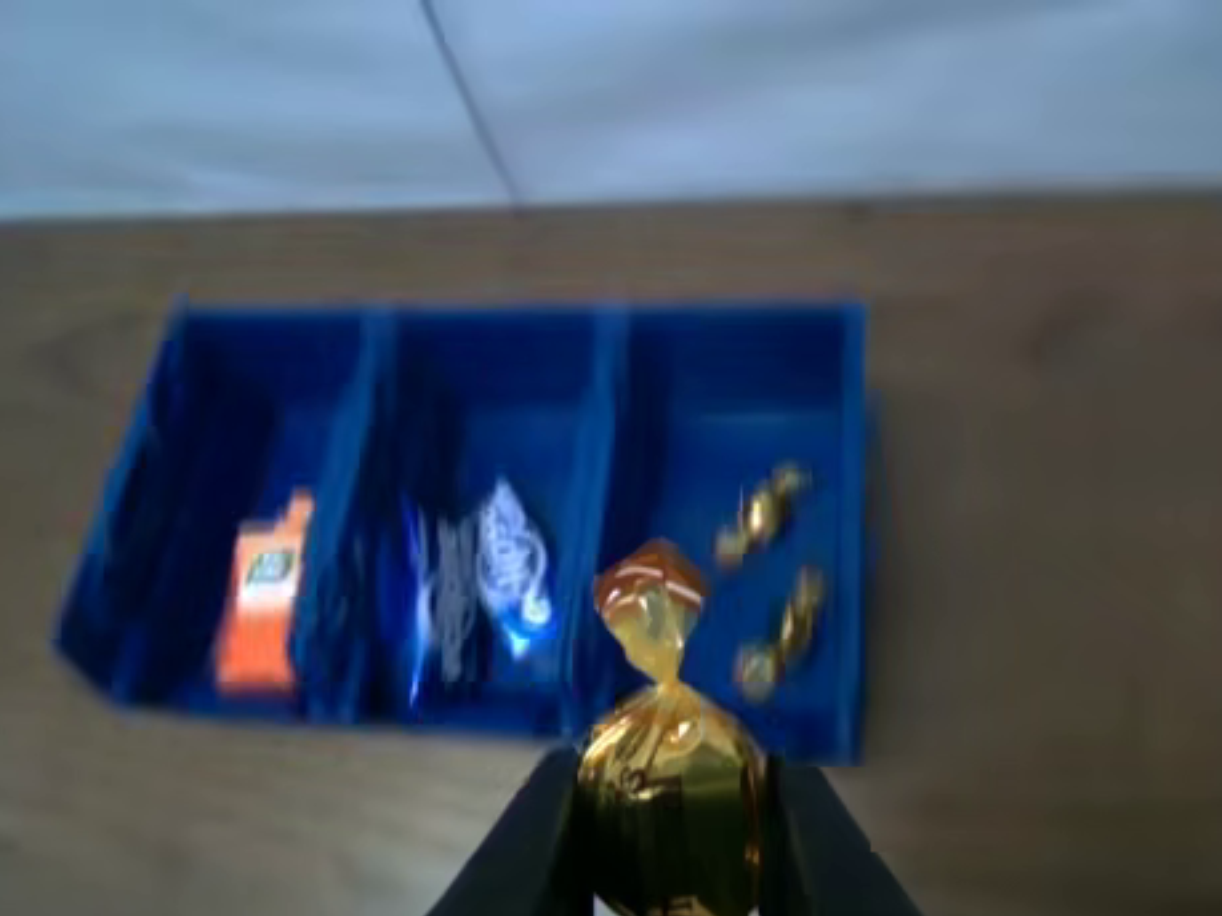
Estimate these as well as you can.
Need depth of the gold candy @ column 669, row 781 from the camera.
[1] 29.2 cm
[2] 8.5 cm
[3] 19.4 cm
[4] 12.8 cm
2
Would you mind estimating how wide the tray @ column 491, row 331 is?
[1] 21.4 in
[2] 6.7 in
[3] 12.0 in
2
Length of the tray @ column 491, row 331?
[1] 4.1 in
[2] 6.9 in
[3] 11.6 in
3
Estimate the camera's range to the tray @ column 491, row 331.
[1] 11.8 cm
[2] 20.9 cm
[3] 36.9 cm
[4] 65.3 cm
3
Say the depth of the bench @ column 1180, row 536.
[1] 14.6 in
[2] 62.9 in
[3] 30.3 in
1
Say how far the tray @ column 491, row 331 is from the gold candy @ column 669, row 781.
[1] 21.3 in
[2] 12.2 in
2
